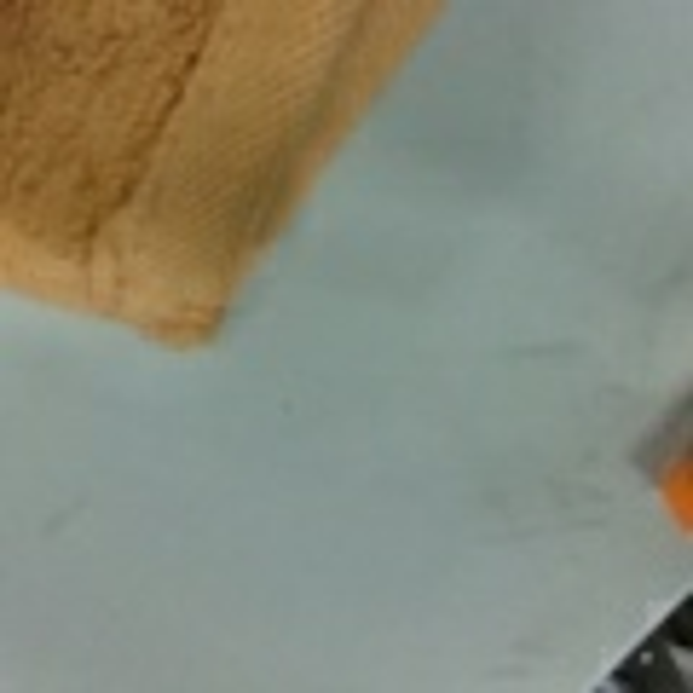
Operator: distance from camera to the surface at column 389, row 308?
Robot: Approx. 6.1 inches
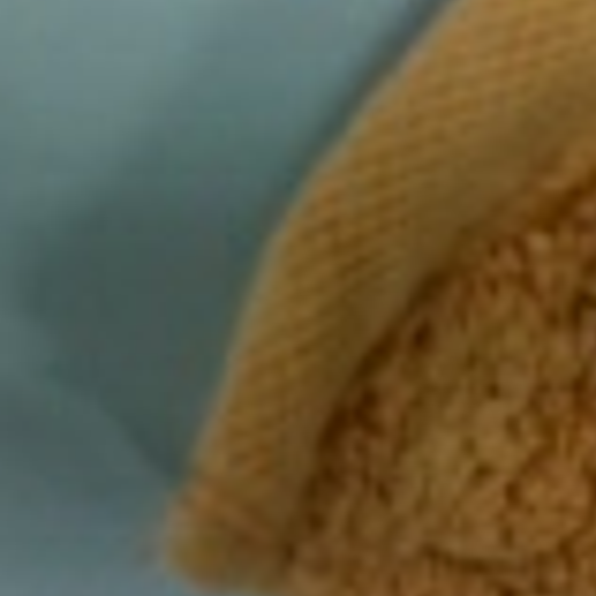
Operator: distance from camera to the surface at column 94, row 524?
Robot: Approx. 3.8 inches
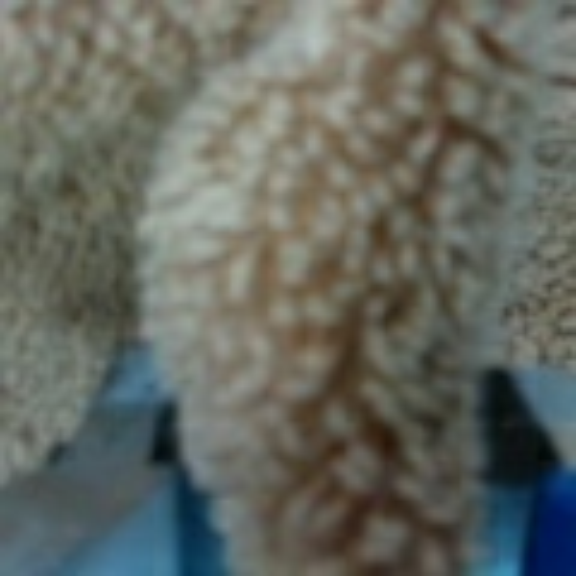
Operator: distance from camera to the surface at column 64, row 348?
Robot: Approx. 4.9 inches
